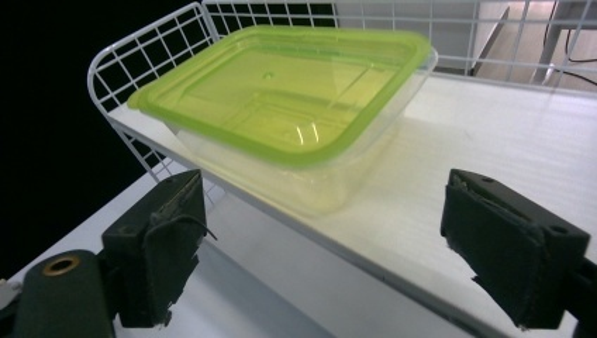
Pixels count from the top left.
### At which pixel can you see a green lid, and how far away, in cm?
(282, 85), 18.0 cm

